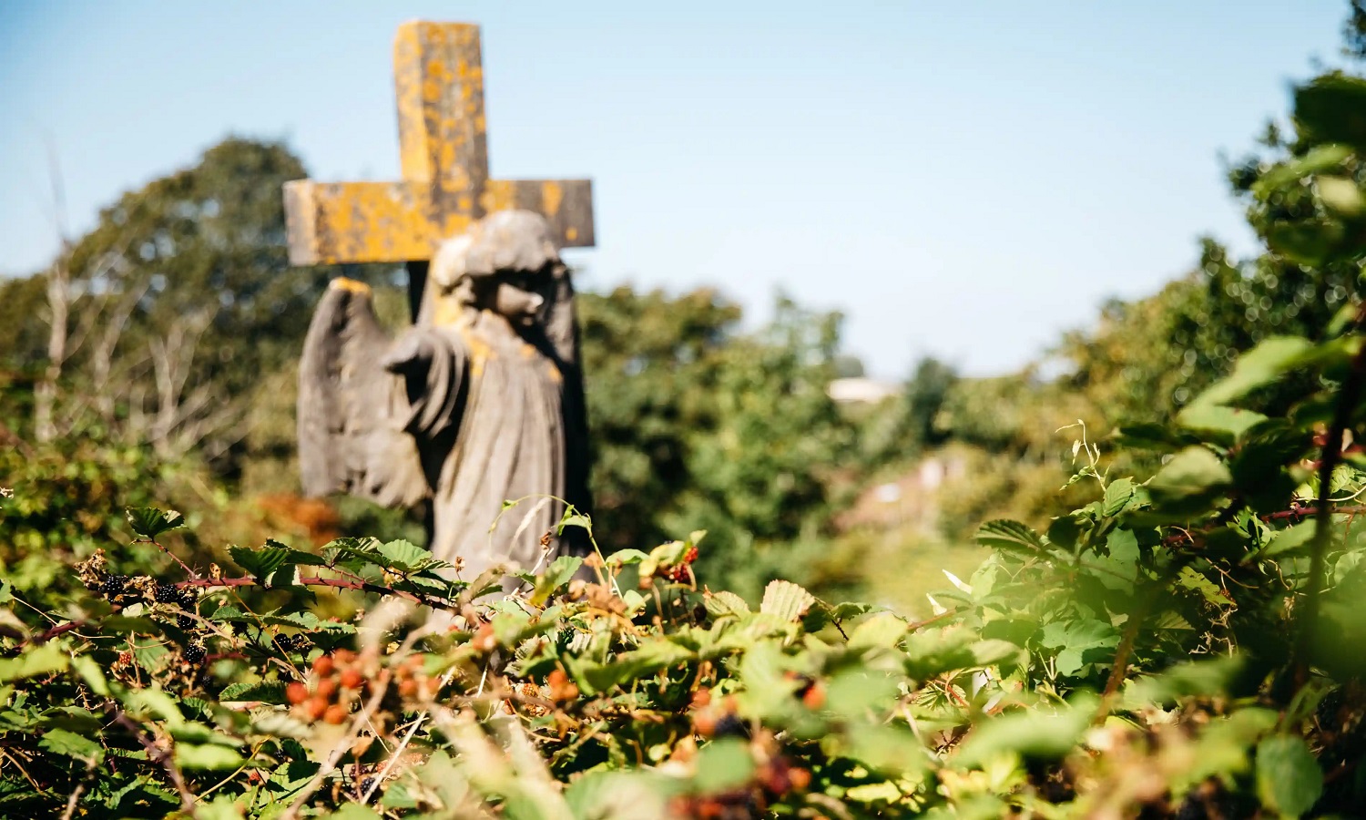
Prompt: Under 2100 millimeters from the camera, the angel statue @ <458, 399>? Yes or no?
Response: no

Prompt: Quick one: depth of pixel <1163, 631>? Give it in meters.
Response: 2.119 meters

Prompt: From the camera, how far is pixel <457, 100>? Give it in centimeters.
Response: 434.8 centimeters

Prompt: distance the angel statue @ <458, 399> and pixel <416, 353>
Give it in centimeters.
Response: 22.3 centimeters

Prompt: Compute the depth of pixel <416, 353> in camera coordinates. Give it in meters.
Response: 3.854 meters

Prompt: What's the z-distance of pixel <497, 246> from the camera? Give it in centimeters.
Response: 399.1 centimeters

